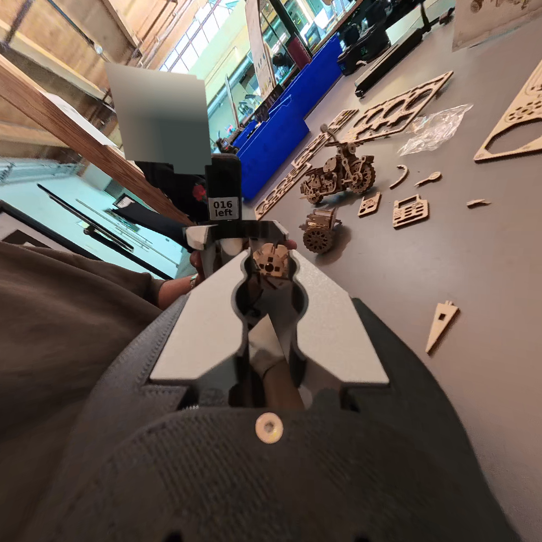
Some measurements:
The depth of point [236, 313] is 0.084 m.
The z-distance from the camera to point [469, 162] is 0.194 m.
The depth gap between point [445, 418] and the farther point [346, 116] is 0.434 m.
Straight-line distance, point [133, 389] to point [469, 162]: 0.275 m.
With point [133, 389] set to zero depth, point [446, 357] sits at 0.067 m.
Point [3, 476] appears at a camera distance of 0.142 m.
